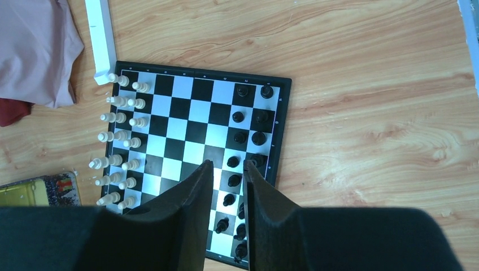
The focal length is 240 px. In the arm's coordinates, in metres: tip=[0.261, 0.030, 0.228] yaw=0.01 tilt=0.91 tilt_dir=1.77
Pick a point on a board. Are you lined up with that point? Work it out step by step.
Board: pixel (194, 100)
Going straight down, the gripper lands at: (266, 150)
Offset right in the image ≈ -0.107 m
Offset up in the image ≈ 0.074 m
Image right, in the arm's axes = (cos(yaw), sin(yaw)) = (cos(0.01), sin(0.01)) = (1.000, 0.010)
Image up, in the arm's axes = (-sin(yaw), cos(yaw)) = (-0.010, 1.000)
Move = offset right · image right + offset up · image up = -0.107 · (1.000, 0.010) + 0.074 · (-0.010, 1.000) = (-0.108, 0.073) m
Target = tip + move = (0.261, 0.030) + (-0.108, 0.073) = (0.153, 0.103) m
Distance to move = √((-0.108)² + 0.073²) = 0.130 m
Lined up (within 0.02 m)? 0.130 ≥ 0.02, so no
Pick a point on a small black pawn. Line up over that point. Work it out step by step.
Small black pawn: pixel (222, 226)
Going straight down, the gripper lands at: (266, 150)
Offset right in the image ≈ -0.063 m
Offset up in the image ≈ -0.109 m
Image right, in the arm's axes = (cos(yaw), sin(yaw)) = (cos(0.01), sin(0.01)) = (1.000, 0.010)
Image up, in the arm's axes = (-sin(yaw), cos(yaw)) = (-0.010, 1.000)
Move = offset right · image right + offset up · image up = -0.063 · (1.000, 0.010) + (-0.109) · (-0.010, 1.000) = (-0.062, -0.110) m
Target = tip + move = (0.261, 0.030) + (-0.062, -0.110) = (0.199, -0.080) m
Distance to move = √((-0.062)² + (-0.110)²) = 0.126 m
Lined up before the move (within 0.02 m)? 0.126 ≥ 0.02, so no
